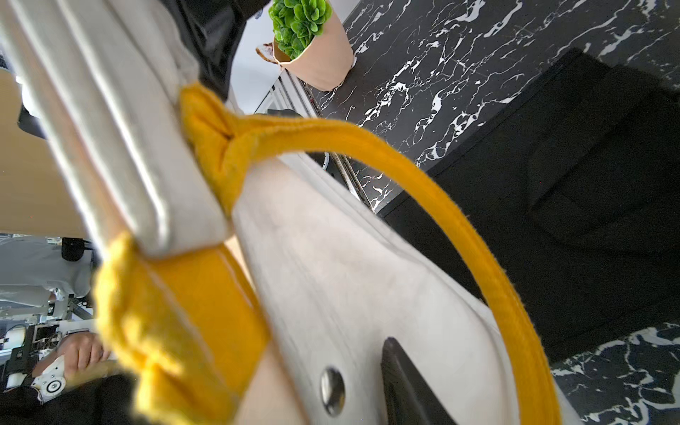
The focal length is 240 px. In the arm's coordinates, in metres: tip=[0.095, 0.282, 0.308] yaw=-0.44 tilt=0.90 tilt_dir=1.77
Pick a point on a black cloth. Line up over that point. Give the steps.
Black cloth: at (577, 146)
Spot straight below the gripper: (331, 351)
Offset right in the image ≈ 0.137 m
Offset up in the image ≈ 0.162 m
Image right, in the arm's axes = (cos(yaw), sin(yaw)) = (cos(-0.44), sin(-0.44)) = (0.905, -0.426)
Image up, in the arm's axes = (-sin(yaw), cos(yaw)) = (0.426, 0.905)
Move = offset right × image right + offset up × image up = 0.137 × (0.905, -0.426) + 0.162 × (0.426, 0.905) = (0.193, 0.088) m
Target = tip + move = (0.095, 0.282) + (0.193, 0.088) = (0.288, 0.370) m
Distance to move = √(0.193² + 0.088²) = 0.212 m
Lined up already (within 0.02 m)? 0.212 ≥ 0.02, so no
